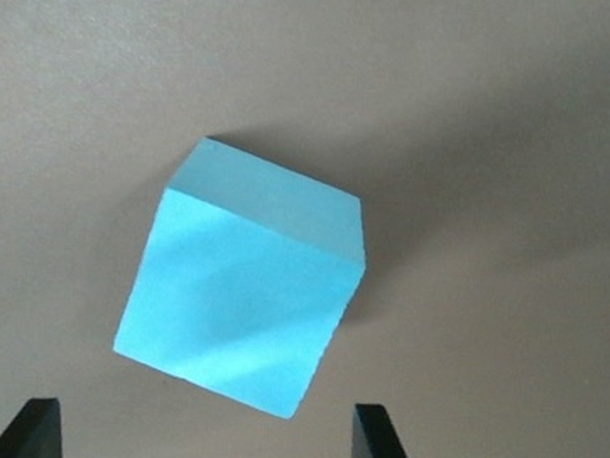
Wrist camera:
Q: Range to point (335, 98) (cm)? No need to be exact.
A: 23
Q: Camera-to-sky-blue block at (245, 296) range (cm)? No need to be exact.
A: 19
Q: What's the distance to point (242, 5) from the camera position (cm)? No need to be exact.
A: 22
